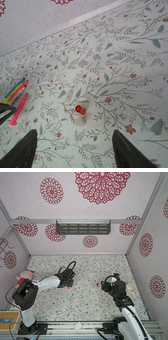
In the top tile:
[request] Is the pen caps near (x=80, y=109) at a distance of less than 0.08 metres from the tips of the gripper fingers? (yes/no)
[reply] no
